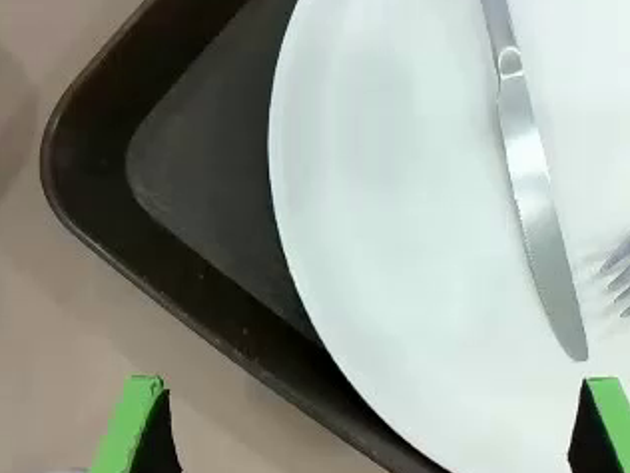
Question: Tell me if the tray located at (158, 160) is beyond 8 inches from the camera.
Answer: Yes.

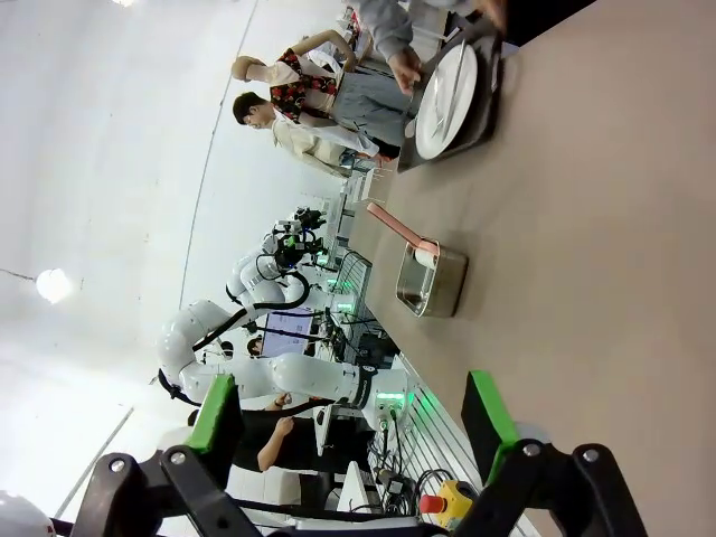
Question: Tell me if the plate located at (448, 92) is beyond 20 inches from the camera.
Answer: Yes.

